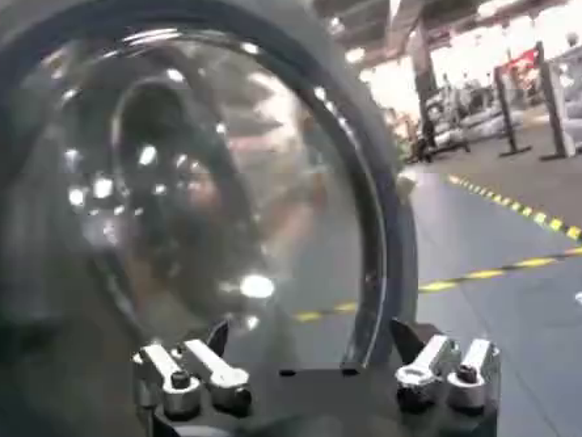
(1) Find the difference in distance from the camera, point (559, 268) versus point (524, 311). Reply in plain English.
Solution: Something like 0.7 ft.
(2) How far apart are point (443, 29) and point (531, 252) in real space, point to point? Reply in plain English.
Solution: They're about 22.4 ft apart.
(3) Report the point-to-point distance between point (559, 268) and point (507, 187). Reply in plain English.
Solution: About 6.2 ft, straight-line.
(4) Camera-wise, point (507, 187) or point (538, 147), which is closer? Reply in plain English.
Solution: Point (507, 187), by the look of it.
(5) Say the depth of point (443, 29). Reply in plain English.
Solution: Roughly 24.4 ft.
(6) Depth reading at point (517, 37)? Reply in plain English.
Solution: Close to 23.4 ft.
